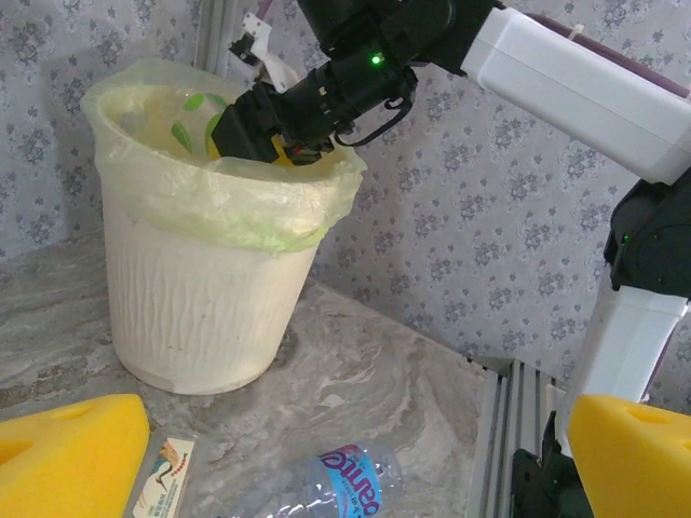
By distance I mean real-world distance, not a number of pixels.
* **Euclidean distance the spot at <208, 104> to the spot at <80, 407>:** 19.9 inches
* **sensor-to-spot at <373, 120> distance:** 28.3 inches
* **measured depth of the spot at <150, 63>:** 19.6 inches
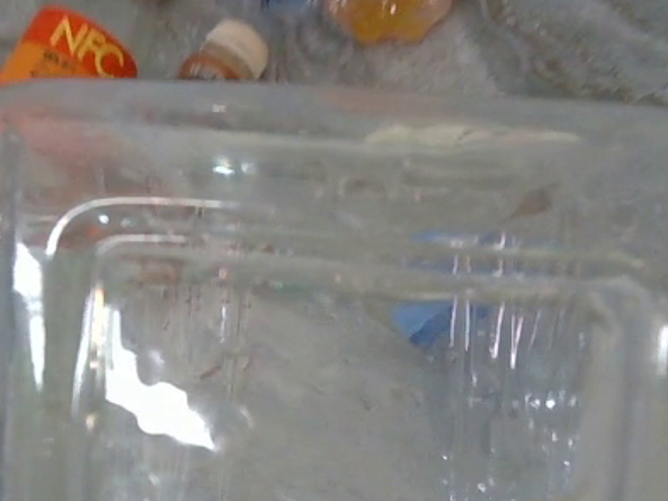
* **Euclidean distance the spot at <250, 399> to the spot at <463, 45>:** 12.1 inches
* **sensor-to-spot at <463, 45> distance:** 13.6 inches
* **measured depth of the spot at <315, 63>:** 14.1 inches
